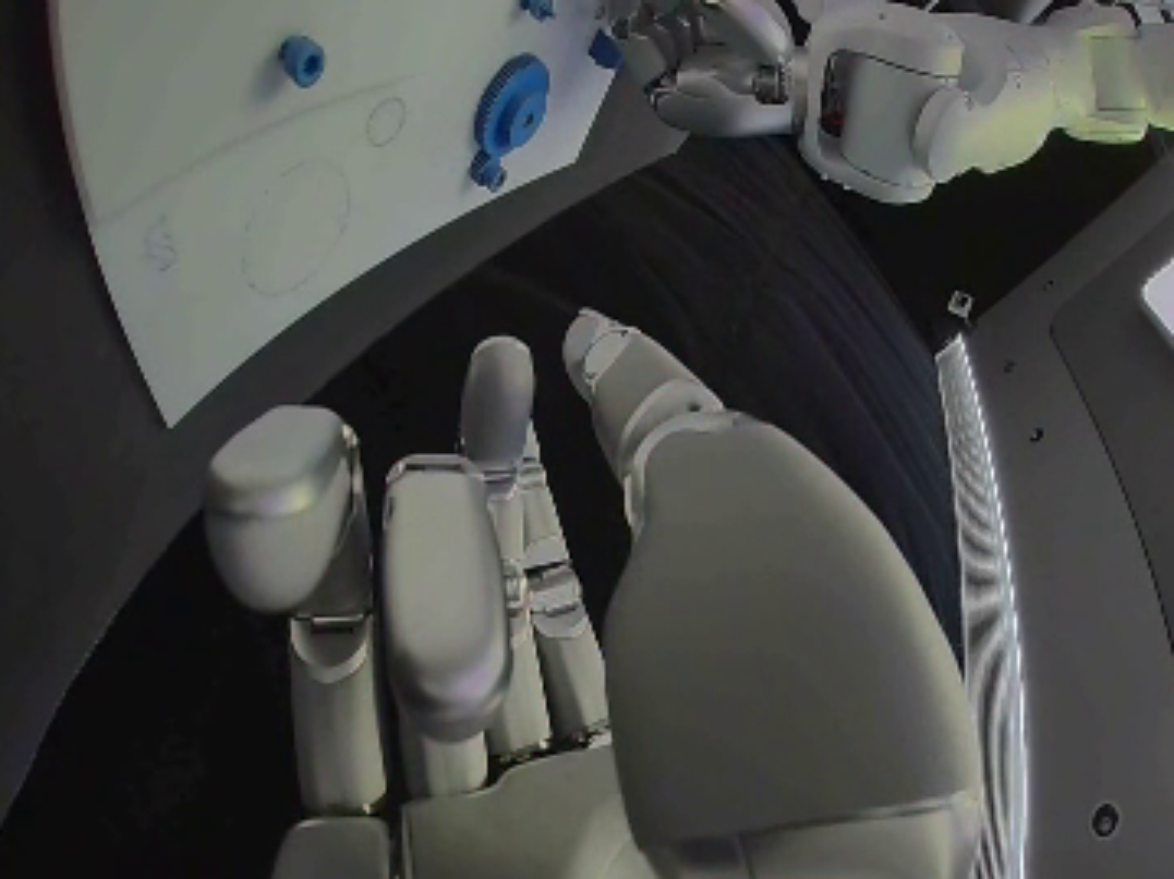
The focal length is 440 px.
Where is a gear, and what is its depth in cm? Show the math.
Pixel: (511, 116)
Endpoints: (489, 151), (535, 61)
Size in pixels = √((535 − 489)² + (151 − 61)²) = 101 px
Real size ≈ 5.6 cm
Distance = focal length × real size ÷ size in pixels = 440 × 5.6 ÷ 101 = 24.4 cm
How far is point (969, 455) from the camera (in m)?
1.71
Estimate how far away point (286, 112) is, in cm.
11.1
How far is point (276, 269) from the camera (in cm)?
16.8
